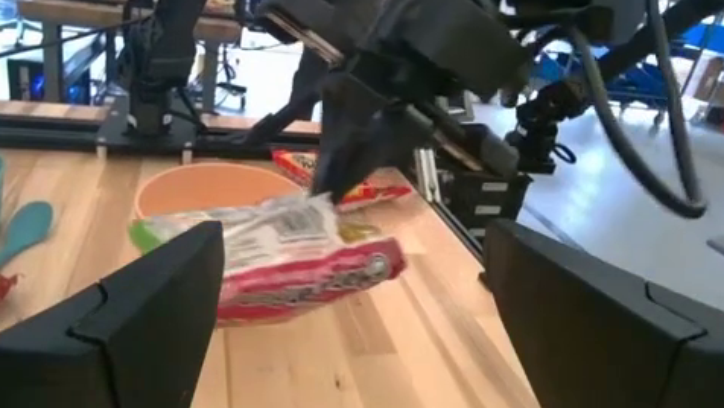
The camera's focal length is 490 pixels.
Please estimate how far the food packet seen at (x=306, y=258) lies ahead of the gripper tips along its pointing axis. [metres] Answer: About 0.123 m, forward only.
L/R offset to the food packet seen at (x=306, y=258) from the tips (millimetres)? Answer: My estimate is 16 mm left.
